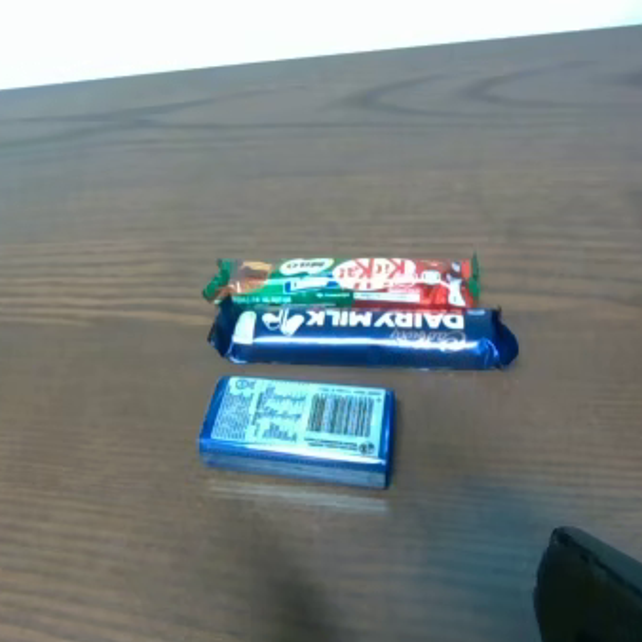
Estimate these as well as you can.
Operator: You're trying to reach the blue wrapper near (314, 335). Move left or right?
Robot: It's right for the blue wrapper near (314, 335).
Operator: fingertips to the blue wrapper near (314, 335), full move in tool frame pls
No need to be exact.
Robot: The TCP reaches the blue wrapper near (314, 335) after a tool-frame translation of 3 cm to the right, 5 cm down and 20 cm forward.
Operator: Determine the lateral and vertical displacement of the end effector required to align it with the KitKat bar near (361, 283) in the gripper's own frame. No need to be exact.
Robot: To center the KitKat bar near (361, 283) on the tool axis, the gripper moves 6 cm to the right and 4 cm down.
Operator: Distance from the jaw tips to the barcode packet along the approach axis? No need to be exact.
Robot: 14 cm.
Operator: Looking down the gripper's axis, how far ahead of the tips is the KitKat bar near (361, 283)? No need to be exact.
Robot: About 22 cm.
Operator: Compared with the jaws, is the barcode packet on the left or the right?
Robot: Going by the photo, right.
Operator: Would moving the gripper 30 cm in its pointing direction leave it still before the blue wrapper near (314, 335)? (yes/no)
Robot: no
